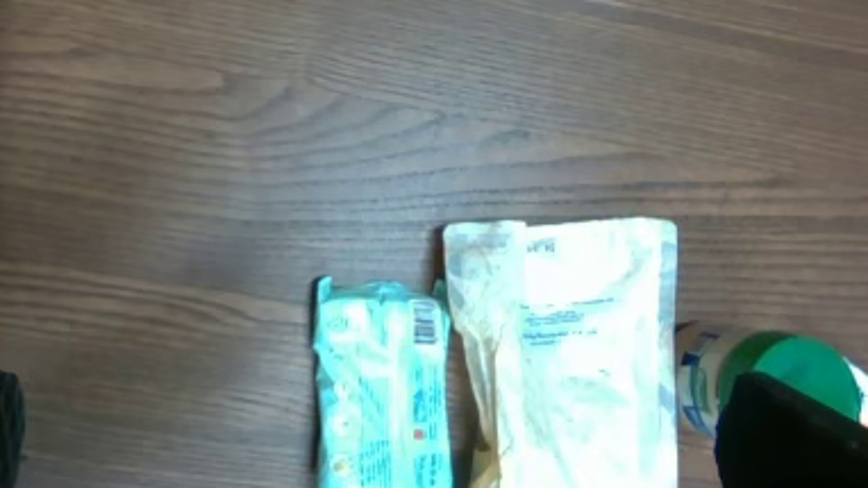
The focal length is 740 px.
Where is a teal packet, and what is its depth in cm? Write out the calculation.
Pixel: (385, 325)
Edges: (320, 398), (444, 396)
Span in the image = √((444 - 320)² + (398 - 396)²) = 124 px
True span ≈ 6.7 cm
Depth = focal length · true span / span in the image = 740 · 6.7 / 124 = 40.0 cm
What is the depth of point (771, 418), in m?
0.08
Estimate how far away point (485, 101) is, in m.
0.46
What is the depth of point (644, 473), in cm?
40.5
